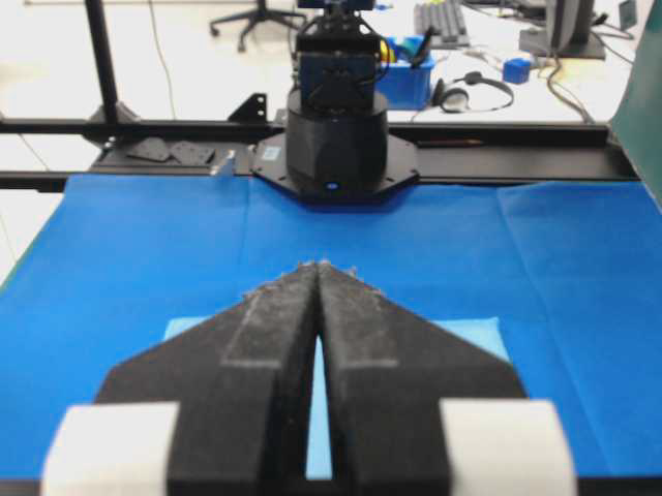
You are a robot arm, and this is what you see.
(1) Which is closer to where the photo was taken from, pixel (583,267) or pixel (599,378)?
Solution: Pixel (599,378).
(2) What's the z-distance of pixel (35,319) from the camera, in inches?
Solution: 23.7 inches.
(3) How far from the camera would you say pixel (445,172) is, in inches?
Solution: 32.6 inches.
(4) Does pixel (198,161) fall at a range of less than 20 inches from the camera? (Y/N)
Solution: N.
